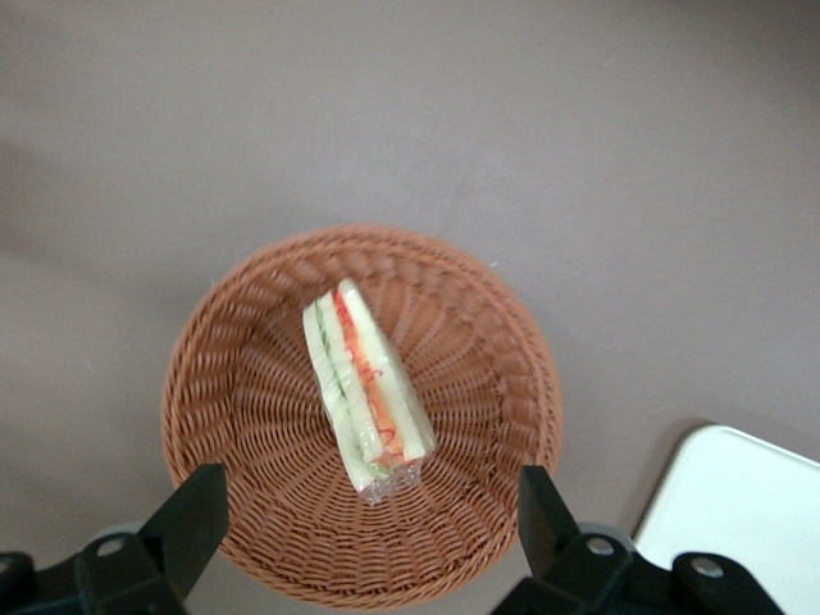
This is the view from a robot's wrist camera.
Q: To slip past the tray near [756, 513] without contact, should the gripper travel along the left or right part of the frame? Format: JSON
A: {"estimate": "left"}
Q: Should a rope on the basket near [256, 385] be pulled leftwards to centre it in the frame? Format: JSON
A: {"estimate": "no"}
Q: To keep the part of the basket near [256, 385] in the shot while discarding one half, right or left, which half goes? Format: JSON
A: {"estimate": "right"}
